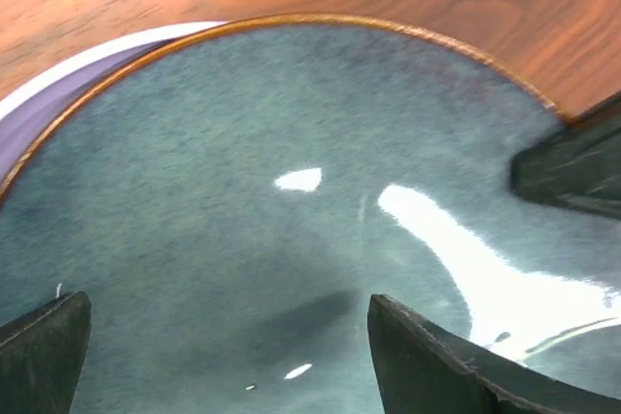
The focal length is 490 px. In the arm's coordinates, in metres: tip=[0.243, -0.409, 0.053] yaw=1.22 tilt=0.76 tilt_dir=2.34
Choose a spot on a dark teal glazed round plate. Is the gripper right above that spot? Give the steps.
Dark teal glazed round plate: pixel (275, 171)
Spot straight below the gripper: (218, 298)
Error right in the image ≈ 0.015 m
Error up in the image ≈ 0.040 m
Image right, in the arm's axes = (cos(yaw), sin(yaw)) = (cos(1.22), sin(1.22)) = (0.344, 0.939)
Image up, in the arm's axes = (-sin(yaw), cos(yaw)) = (-0.939, 0.344)
Move = error right · image right + error up · image up = 0.015 · (0.344, 0.939) + 0.040 · (-0.939, 0.344) = (-0.032, 0.028) m
Goal = tip + move = (0.243, -0.409) + (-0.032, 0.028) = (0.211, -0.381) m
Distance to move = √((-0.032)² + 0.028²) = 0.043 m
Lined up (within 0.02 m)? 0.043 ≥ 0.02, so no
